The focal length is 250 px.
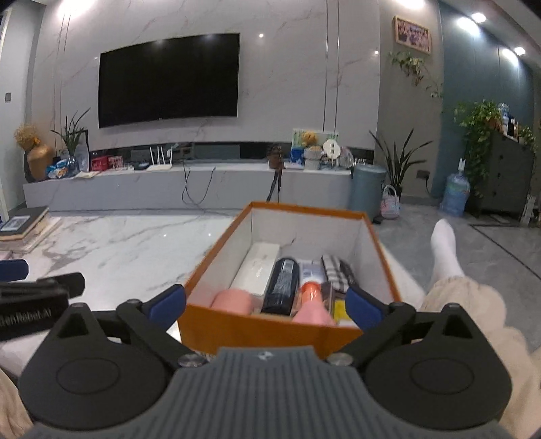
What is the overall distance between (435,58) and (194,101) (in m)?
2.149

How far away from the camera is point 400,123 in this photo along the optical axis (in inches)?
71.44

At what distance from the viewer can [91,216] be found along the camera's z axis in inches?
25.43

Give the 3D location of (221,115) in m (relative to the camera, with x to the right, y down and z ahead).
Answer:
(-0.344, -0.827, 1.729)

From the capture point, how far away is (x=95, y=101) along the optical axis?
1.605m

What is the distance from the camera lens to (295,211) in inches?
17.43

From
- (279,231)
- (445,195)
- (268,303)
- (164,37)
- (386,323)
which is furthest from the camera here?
(445,195)

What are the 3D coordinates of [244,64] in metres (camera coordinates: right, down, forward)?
(-0.175, -1.227, 1.625)

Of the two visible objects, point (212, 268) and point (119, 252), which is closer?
point (212, 268)

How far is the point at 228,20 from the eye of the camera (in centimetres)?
145.7

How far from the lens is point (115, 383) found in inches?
1.68

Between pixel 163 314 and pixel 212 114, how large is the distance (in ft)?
6.160

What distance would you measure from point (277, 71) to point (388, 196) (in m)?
1.261

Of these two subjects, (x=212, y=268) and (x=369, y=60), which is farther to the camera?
(x=369, y=60)

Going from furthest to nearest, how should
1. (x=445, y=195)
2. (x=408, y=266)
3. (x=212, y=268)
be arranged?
(x=445, y=195) > (x=408, y=266) > (x=212, y=268)

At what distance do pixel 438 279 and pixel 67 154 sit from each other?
266.1 cm

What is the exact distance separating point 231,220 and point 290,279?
31.6 centimetres

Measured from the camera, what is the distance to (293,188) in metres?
1.816

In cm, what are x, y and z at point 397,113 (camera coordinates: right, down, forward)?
(108.7, -95.8, 178.0)

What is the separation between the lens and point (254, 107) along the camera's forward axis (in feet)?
5.823

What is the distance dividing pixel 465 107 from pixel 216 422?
103.08 inches

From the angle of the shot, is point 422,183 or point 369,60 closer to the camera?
point 369,60

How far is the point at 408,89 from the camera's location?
168.3cm
